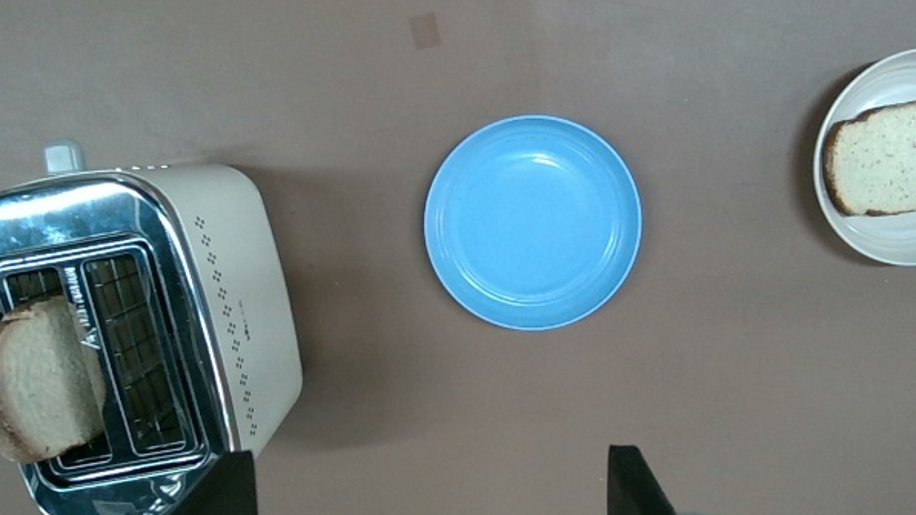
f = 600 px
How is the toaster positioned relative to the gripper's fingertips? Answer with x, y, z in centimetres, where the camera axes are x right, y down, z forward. (-19.5, -5.1, 22.2)
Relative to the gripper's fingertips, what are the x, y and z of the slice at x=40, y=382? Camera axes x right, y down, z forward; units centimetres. (-26.9, 3.2, 21.6)
